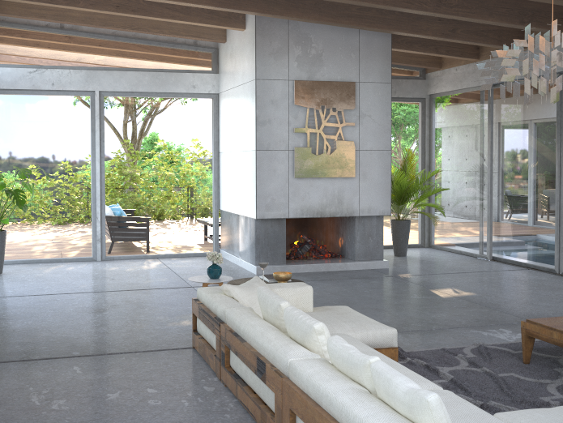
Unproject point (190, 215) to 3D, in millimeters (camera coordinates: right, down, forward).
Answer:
(-1494, 73, 11757)

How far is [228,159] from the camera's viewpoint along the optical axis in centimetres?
1121

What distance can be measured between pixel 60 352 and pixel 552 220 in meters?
7.12

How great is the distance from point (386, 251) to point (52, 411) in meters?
8.67

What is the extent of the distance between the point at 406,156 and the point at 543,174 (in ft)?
7.42

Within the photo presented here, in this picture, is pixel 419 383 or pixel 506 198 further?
pixel 506 198

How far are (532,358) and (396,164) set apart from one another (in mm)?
7403

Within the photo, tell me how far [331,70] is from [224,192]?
272cm

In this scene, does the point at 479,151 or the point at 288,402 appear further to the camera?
the point at 479,151

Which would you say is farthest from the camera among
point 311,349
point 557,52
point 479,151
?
point 479,151

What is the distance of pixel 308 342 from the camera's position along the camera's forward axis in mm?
4037

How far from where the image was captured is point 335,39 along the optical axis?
10077 mm

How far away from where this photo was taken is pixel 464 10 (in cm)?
867

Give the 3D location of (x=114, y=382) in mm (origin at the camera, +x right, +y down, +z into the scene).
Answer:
(-1181, 1211, 5065)

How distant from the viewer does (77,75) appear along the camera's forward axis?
10973 millimetres

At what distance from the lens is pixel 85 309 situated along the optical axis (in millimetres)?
7530

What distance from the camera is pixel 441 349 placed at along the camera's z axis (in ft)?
19.7

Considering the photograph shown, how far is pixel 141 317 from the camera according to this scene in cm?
720

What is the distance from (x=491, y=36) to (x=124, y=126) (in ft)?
18.6

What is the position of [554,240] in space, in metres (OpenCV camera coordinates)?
(3.76, 0.39, 10.15)

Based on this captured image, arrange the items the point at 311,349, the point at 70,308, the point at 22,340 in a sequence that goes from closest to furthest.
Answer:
the point at 311,349 < the point at 22,340 < the point at 70,308

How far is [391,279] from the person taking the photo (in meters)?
9.60

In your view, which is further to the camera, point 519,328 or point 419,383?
point 519,328
